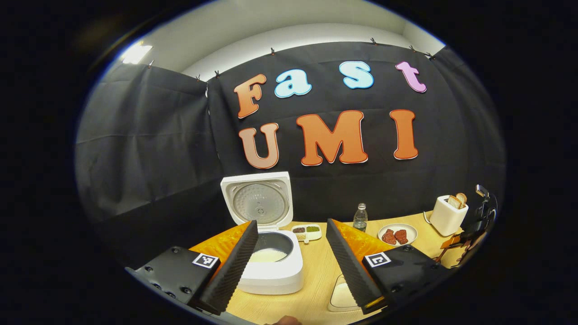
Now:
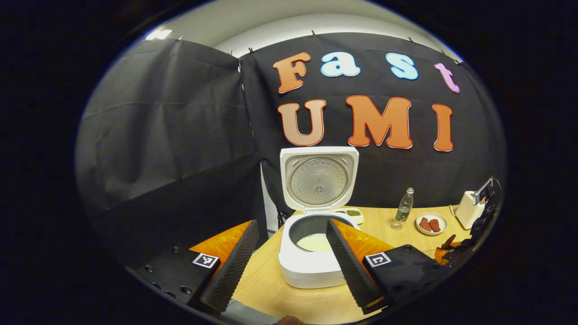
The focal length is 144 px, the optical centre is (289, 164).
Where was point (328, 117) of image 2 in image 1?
[282, 139]
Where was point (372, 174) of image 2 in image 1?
[329, 190]
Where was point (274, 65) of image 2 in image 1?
[235, 89]
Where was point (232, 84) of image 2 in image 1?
[198, 110]
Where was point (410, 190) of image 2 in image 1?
[361, 206]
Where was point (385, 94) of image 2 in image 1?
[336, 109]
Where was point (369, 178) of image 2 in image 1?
[327, 195]
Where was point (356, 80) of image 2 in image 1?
[307, 98]
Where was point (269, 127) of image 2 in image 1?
[234, 151]
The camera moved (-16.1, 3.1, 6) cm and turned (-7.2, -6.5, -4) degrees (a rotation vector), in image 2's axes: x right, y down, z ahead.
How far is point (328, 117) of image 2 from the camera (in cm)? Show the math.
Match in image 1: (282, 139)
Lens distortion: too large to triangulate
Depth ≈ 77.6 cm
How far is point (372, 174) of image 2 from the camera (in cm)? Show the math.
Match in image 1: (329, 190)
Lens distortion: too large to triangulate
Depth ≈ 72.2 cm
